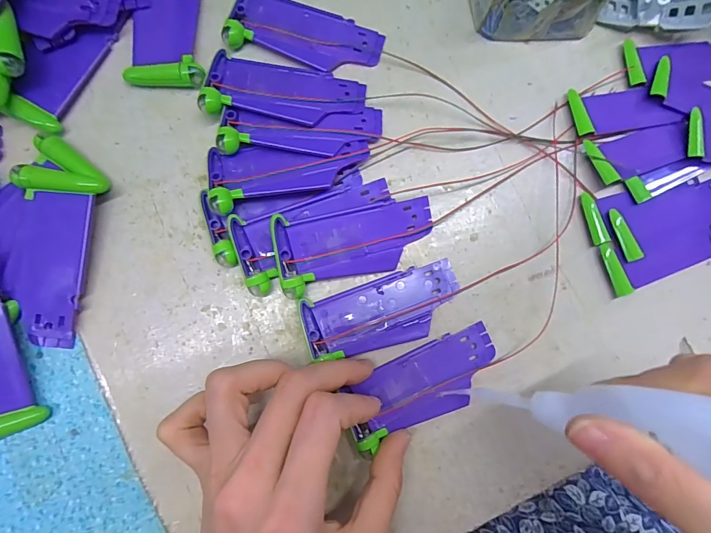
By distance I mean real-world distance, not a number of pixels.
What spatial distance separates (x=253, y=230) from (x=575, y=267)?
0.19 meters

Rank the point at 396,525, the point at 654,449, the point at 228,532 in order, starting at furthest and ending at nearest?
the point at 396,525 → the point at 228,532 → the point at 654,449

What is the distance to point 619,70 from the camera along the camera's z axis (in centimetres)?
24.3

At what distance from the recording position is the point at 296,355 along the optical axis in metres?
0.21

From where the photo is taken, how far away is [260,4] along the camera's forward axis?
229mm

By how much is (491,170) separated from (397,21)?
111mm

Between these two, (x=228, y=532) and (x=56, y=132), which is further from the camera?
(x=56, y=132)

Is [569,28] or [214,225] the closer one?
[214,225]

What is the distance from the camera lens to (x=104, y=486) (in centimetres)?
19.4

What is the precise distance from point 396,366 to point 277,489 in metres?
0.09

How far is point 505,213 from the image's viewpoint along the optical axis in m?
0.23

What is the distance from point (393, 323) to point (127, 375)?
0.475 ft

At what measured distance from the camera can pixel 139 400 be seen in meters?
0.20

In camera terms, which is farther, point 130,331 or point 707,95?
point 707,95

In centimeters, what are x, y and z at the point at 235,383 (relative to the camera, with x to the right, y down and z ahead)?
(-5.1, 5.0, 16.4)

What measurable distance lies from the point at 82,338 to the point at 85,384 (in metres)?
0.02

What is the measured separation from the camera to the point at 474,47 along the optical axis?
0.24m

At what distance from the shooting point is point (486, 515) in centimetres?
20.6

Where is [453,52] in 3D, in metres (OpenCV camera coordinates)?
(0.061, -0.134, 0.240)

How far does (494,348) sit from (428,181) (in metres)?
0.10

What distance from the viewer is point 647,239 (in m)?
0.23

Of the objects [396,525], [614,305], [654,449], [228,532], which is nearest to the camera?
[654,449]

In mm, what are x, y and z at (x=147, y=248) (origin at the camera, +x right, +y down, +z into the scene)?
(-115, -10, 211)
